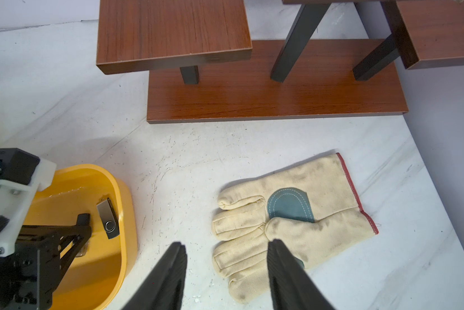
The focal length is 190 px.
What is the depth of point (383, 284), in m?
0.28
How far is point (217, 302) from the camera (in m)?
0.27
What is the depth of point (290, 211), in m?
0.30
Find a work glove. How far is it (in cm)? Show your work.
Pixel: (300, 206)
Endpoints: (212, 258), (353, 184)
Span in the image = √((353 − 212)² + (258 − 184)²) = 159 px
Physical span ≈ 24.8 cm
Depth = focal length × physical span / span in the image = 190 × 24.8 / 159 = 29.6 cm
